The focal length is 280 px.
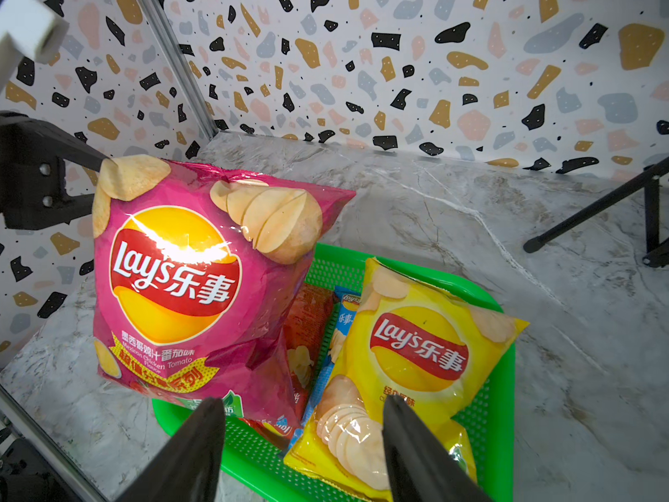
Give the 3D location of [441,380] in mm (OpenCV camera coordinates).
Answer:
(87, 99, 244)

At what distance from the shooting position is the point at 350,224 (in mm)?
548

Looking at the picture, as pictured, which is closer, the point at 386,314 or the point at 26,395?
the point at 386,314

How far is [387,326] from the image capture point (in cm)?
27.6

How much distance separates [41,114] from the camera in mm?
472

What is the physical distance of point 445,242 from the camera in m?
0.505

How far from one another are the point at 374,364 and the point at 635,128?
0.561 meters

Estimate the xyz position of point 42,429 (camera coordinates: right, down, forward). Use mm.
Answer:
(-459, 262, 392)

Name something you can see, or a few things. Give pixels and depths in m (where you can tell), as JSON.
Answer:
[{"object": "blue bag", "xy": [345, 319]}, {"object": "yellow bag", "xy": [416, 347], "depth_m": 0.261}]

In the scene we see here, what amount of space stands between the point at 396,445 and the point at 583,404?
0.403 metres

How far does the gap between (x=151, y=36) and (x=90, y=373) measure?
0.696 m

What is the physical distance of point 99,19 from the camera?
52.0 centimetres

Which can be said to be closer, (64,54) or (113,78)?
(64,54)

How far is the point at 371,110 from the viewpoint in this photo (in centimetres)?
62.7

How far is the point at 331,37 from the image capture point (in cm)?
54.2

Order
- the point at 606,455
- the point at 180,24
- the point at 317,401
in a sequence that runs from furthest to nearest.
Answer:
the point at 180,24 > the point at 606,455 > the point at 317,401

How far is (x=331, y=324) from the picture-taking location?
17.23 inches

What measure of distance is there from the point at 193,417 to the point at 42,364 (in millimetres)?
629
